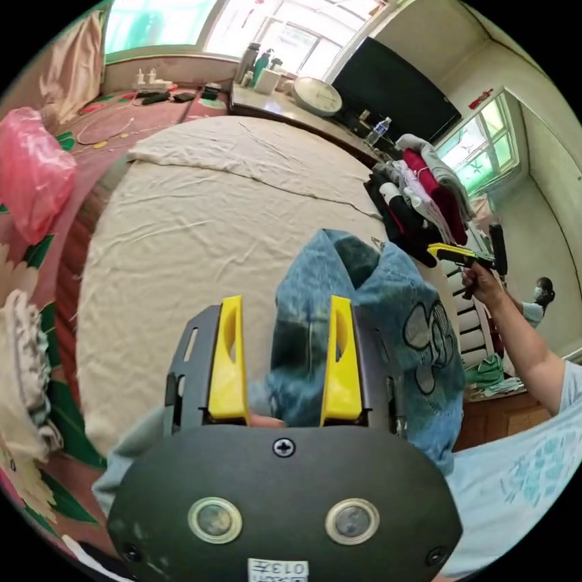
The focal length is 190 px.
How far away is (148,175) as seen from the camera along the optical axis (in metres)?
0.27

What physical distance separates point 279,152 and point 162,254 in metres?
0.47

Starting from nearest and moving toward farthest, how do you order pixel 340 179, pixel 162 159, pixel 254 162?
pixel 162 159 < pixel 254 162 < pixel 340 179

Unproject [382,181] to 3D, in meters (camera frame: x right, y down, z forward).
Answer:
(0.313, -0.378, 0.553)

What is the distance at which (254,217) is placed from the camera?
0.34 meters

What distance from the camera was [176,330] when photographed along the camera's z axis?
8.30 inches

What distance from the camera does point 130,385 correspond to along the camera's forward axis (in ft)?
0.52

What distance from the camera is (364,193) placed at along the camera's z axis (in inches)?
24.46

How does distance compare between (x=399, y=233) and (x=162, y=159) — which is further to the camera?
(x=399, y=233)

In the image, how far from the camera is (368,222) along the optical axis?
21.29 inches

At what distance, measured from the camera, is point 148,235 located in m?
0.23

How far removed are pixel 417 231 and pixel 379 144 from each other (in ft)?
3.02

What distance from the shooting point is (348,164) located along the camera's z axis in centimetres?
70.6

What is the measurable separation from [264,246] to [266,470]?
31.4 cm

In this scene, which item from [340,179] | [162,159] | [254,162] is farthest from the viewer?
[340,179]

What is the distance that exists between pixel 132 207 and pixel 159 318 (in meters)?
0.20

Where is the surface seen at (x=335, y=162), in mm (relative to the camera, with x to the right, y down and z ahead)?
(173, -498, 639)

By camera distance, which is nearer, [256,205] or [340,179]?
[256,205]

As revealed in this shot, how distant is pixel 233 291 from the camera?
266mm

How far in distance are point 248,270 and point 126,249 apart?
192 millimetres

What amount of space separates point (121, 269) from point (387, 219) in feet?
2.28

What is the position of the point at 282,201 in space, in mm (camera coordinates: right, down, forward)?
(-19, -195, 393)

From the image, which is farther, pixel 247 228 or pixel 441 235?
pixel 441 235
